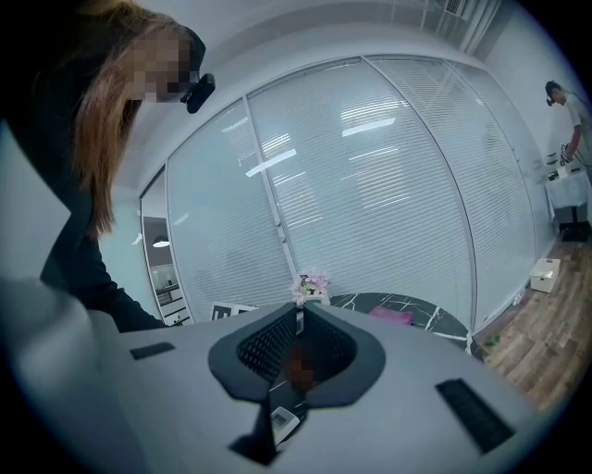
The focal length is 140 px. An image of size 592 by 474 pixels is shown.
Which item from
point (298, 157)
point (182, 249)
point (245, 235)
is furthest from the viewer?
point (182, 249)

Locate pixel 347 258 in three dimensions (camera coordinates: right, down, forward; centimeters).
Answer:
(26.3, 12.2, 70.9)

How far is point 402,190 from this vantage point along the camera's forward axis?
0.62 meters

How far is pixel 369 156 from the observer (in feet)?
2.17

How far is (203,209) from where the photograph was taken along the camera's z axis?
930 mm

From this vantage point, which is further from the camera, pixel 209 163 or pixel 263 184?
pixel 209 163

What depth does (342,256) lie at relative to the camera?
71.6 cm

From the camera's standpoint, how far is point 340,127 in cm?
69.6

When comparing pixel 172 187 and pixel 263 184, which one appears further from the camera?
pixel 172 187

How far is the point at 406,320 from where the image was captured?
29.0cm

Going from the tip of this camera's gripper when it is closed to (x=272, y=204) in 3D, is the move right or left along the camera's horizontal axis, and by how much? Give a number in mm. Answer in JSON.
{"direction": "left", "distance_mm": 136}

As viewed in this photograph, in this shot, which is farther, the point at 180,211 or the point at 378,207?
the point at 180,211

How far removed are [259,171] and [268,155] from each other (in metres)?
0.12

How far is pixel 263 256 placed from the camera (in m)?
0.82

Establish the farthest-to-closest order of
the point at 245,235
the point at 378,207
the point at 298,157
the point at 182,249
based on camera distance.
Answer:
the point at 182,249 > the point at 245,235 > the point at 298,157 > the point at 378,207

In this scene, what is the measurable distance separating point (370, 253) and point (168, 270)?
3559 millimetres

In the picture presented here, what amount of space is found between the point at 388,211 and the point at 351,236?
234mm

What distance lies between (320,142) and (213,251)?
1009mm

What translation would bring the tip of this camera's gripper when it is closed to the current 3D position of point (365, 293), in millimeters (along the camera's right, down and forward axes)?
(337, 224, 503)

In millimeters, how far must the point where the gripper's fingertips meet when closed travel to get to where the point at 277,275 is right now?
726

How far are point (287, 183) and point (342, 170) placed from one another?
12.64 inches

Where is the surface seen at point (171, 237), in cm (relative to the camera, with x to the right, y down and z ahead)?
(-115.9, 1.7, 103.1)

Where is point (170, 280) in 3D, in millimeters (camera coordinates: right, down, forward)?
(-2650, 948, 2250)

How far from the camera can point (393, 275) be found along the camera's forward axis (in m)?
0.64

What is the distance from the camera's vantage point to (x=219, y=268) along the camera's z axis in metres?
0.90

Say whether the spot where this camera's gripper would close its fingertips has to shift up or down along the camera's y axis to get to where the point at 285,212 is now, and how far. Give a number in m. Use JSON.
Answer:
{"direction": "up", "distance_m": 0.185}

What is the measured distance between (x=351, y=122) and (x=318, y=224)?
2.168ft
